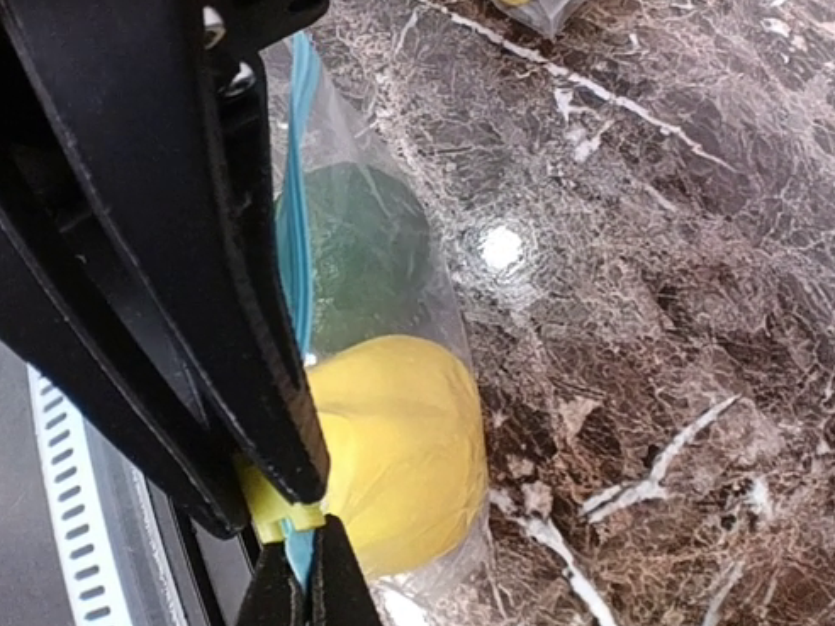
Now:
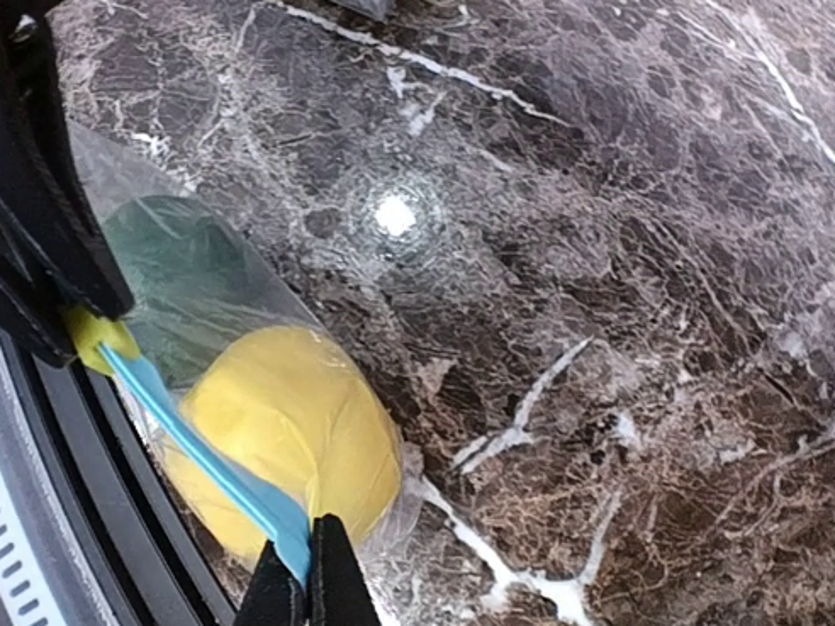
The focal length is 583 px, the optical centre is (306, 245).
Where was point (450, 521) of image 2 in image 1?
[568, 571]
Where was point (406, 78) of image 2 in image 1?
[573, 101]
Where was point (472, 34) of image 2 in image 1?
[642, 65]
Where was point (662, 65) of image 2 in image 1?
[828, 120]
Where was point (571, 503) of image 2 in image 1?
[693, 566]
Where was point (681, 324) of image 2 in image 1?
[826, 393]
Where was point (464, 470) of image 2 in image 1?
[592, 519]
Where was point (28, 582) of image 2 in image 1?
[96, 568]
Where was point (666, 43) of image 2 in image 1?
[832, 97]
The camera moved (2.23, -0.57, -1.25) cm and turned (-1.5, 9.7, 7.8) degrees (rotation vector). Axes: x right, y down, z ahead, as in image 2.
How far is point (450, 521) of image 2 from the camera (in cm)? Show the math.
Same point in image 1: (568, 571)
Lens distortion: too large to triangulate
Estimated depth ≈ 19.7 cm
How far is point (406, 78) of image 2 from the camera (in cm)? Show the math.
Same point in image 1: (573, 101)
Lens distortion: too large to triangulate
Estimated depth ≈ 27.7 cm
